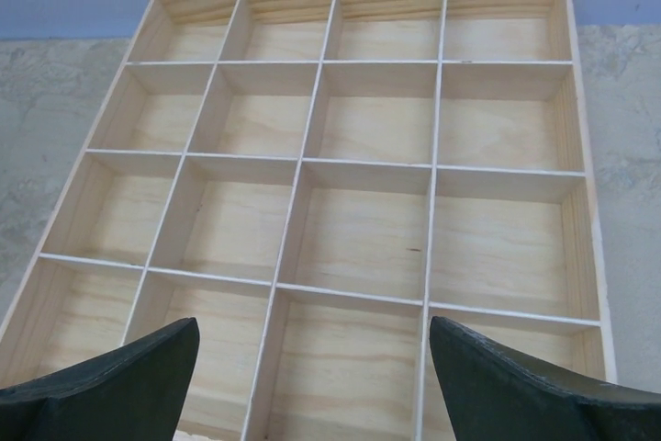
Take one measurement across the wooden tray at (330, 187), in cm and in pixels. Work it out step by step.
Real size ≈ 44.7 cm
Opposite edges: (50, 220), (598, 220)
Apparent size = 598 − 50 = 548 px
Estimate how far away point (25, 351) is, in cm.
33.8
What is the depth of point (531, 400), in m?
0.08
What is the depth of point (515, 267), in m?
0.32
